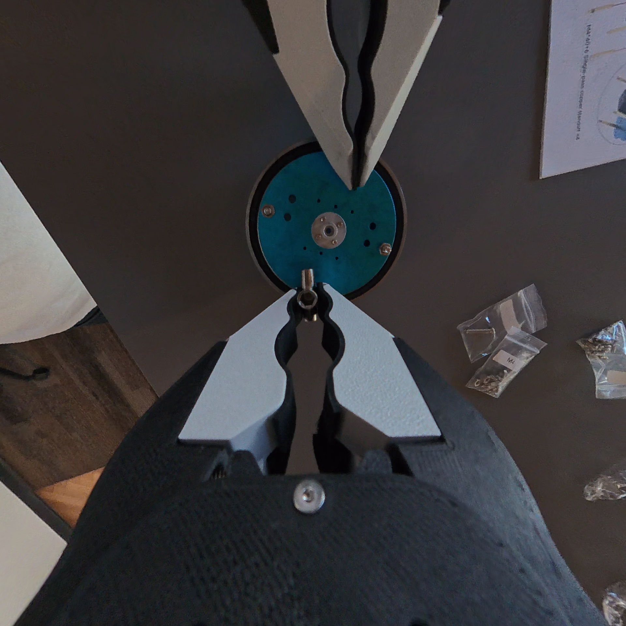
depth reading for point <556, 315>: 21.2 centimetres
the blue disc at <294, 237> depth value: 15.3 centimetres
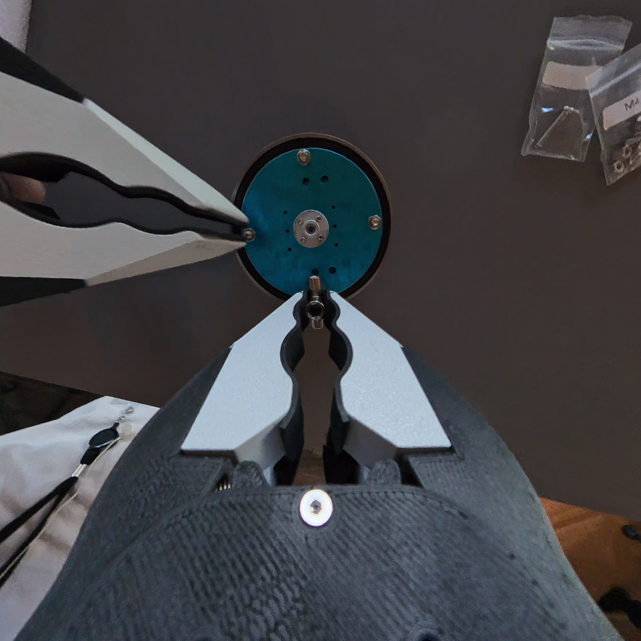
depth reading for the disc at <277, 249>: 15.3 centimetres
the small metal socket key at <314, 307> depth value: 13.2 centimetres
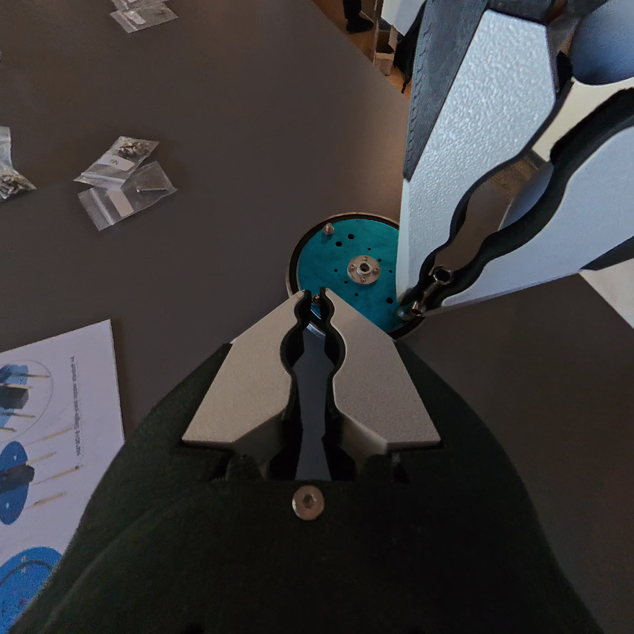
depth reading for the printed sheet at <58, 429>: 14.9 centimetres
the blue round disc at <339, 257> depth value: 16.6 centimetres
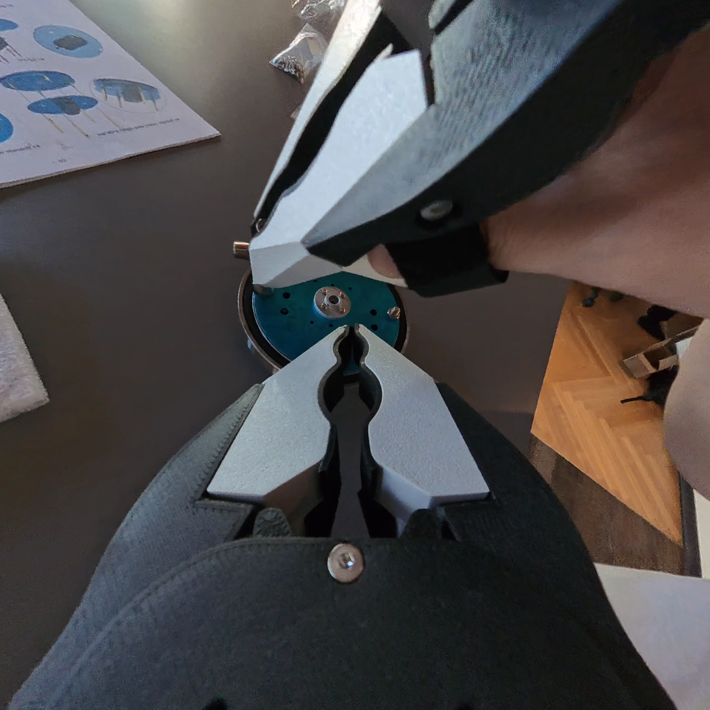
depth reading for the round blue disc at <292, 318>: 15.0 centimetres
the standoff at <240, 249> depth value: 11.9 centimetres
